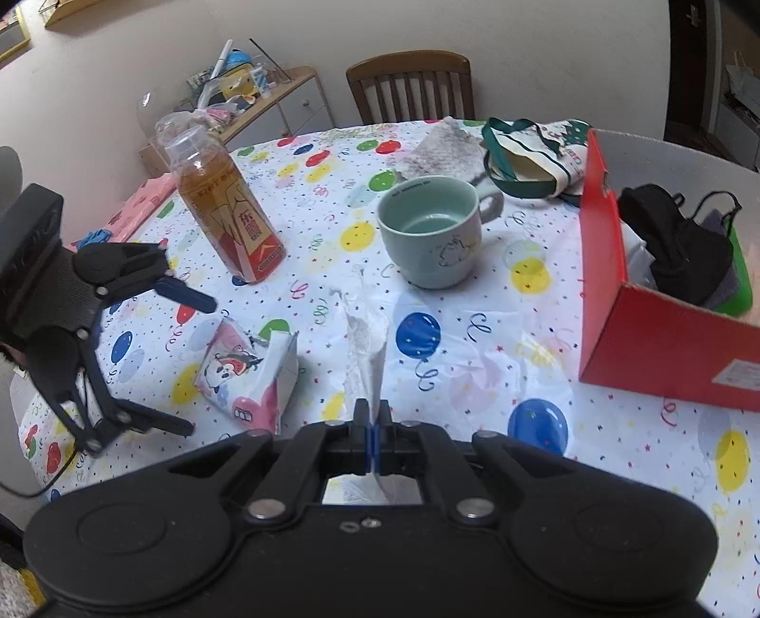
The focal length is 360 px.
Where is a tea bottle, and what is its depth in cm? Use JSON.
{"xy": [228, 209], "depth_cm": 32.2}
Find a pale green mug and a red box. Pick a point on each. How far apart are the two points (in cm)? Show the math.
Pale green mug: pixel (432, 233), depth ≈ 25.3 cm
Red box: pixel (665, 304), depth ≈ 13.4 cm
Gap in the image plane ≈ 12.0 cm
Depth gap = 25.3 − 13.4 = 11.9 cm
Total distance = √(gap in the image plane² + depth gap²) = √(12.0² + 11.9²) = 16.9 cm
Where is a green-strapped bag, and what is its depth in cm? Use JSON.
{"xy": [532, 152], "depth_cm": 34.5}
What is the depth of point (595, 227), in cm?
23.4
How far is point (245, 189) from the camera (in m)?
0.335
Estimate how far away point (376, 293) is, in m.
0.333
